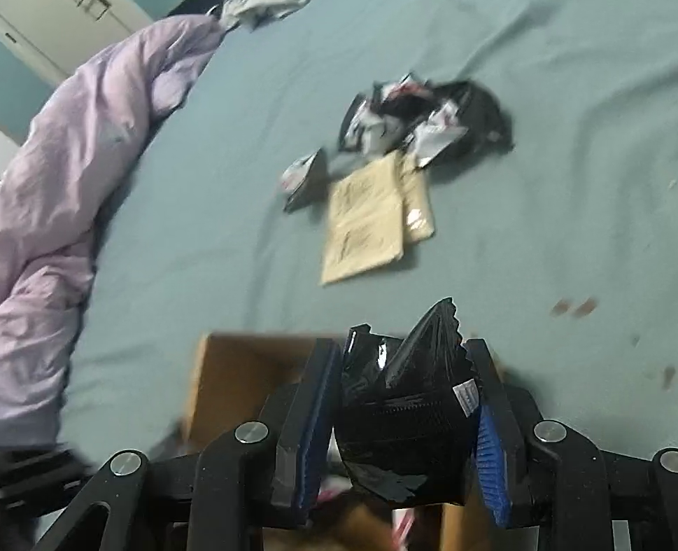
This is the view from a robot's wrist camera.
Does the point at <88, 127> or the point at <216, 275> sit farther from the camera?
the point at <88, 127>
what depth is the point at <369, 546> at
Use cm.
23.0 cm
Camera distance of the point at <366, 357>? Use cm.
11.4 cm
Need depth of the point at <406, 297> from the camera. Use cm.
28.6 cm
